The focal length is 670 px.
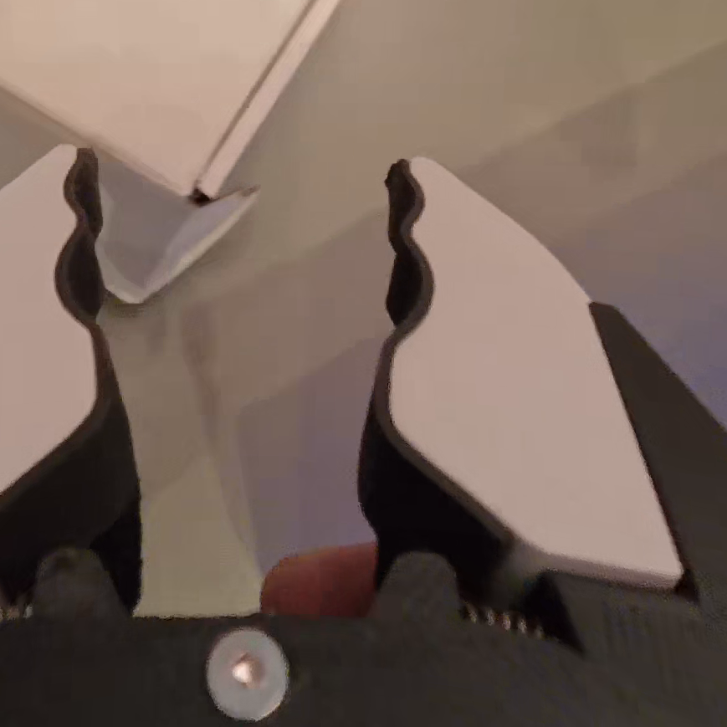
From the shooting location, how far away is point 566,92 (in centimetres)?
23.6

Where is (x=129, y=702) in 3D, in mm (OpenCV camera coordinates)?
(-17, 23, 52)

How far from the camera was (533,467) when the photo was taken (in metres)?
0.077

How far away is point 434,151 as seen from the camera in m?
0.224

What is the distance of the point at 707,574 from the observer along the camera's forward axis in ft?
0.236

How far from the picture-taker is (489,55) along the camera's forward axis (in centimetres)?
22.6

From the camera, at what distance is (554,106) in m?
0.235

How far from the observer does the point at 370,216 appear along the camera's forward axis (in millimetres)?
220

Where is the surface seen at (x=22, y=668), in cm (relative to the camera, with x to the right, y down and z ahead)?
(-2.5, 2.1, 5.2)

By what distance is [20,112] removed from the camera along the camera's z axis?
0.453ft

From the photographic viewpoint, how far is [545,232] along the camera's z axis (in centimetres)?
24.0
